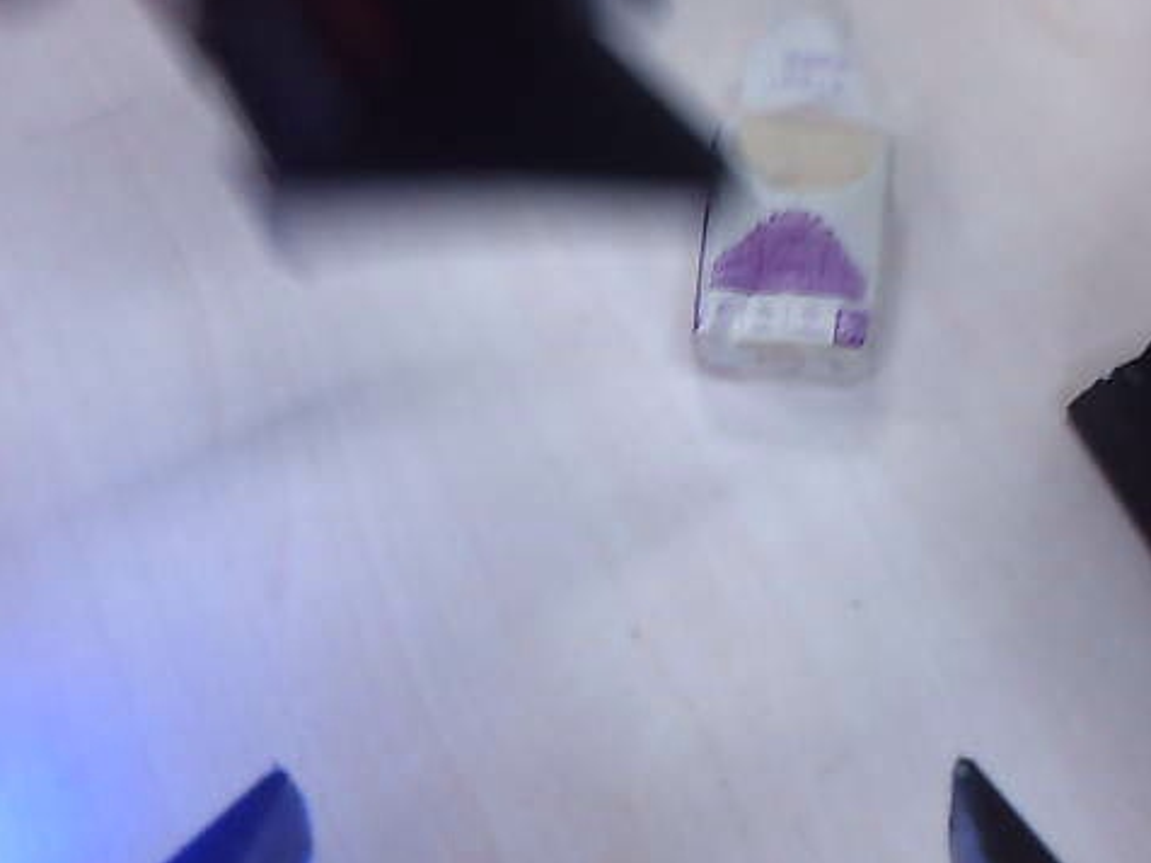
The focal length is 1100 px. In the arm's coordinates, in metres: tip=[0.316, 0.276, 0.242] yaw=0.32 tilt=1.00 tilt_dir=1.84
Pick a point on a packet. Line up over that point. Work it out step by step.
Packet: at (794, 250)
Where the gripper would land: (652, 860)
Gap right in the picture ≈ 0.032 m
Gap up in the picture ≈ 0.159 m
Picture right, in the arm's axes = (cos(yaw), sin(yaw)) = (cos(0.32), sin(0.32)) = (0.949, 0.315)
Picture up, in the arm's axes = (-sin(yaw), cos(yaw)) = (-0.315, 0.949)
Move = gap right × picture right + gap up × picture up = 0.032 × (0.949, 0.315) + 0.159 × (-0.315, 0.949) = (-0.020, 0.161) m
Target = tip + move = (0.316, 0.276) + (-0.020, 0.161) = (0.296, 0.437) m
Length of the move = √((-0.020)² + 0.161²) = 0.162 m
Lined up before moving (within 0.02 m)? 0.162 ≥ 0.02, so no
